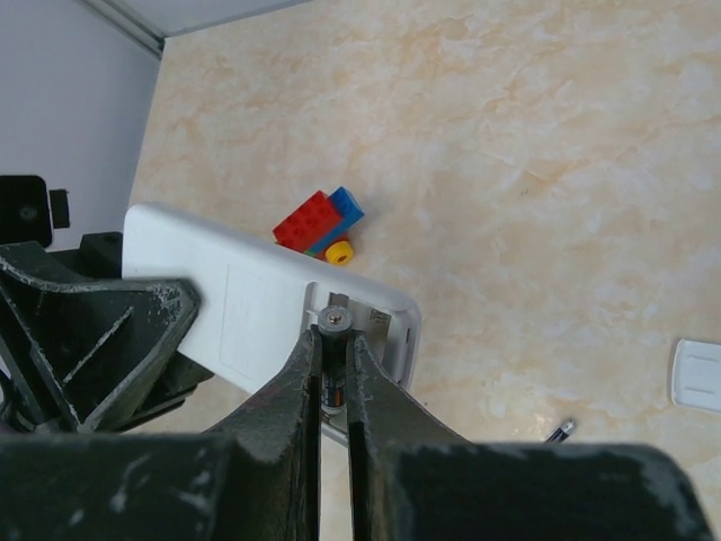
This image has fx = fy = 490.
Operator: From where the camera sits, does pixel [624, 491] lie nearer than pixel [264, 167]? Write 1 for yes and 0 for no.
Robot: 1
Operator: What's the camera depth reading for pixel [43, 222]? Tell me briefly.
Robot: Estimated at 26.3 centimetres.
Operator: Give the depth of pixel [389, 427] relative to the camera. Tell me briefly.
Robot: Roughly 7.8 centimetres.
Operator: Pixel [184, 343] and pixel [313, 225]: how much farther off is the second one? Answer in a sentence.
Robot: My estimate is 27.2 centimetres.
